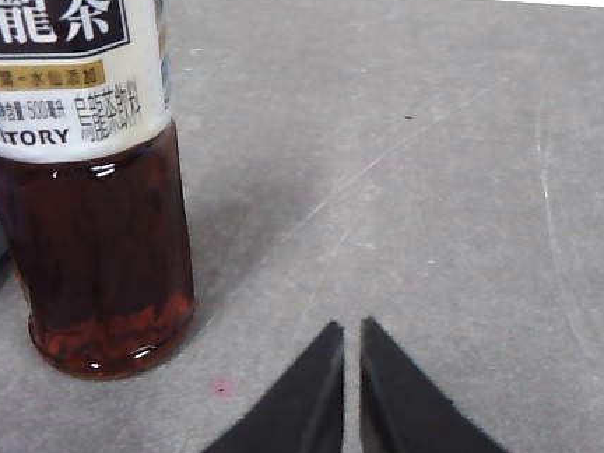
Q: how far away is the point at <262, 153> from the point at <554, 421>
(Unit: centimetres)
A: 22.7
Q: Which is nearer to the camera, would you say: the point at <200, 172> or the point at <58, 295>?
A: point at <58, 295>
Q: how much further is the point at <492, 252> than the point at <554, 421> from the cam
(Unit: centimetres)
A: 7.9
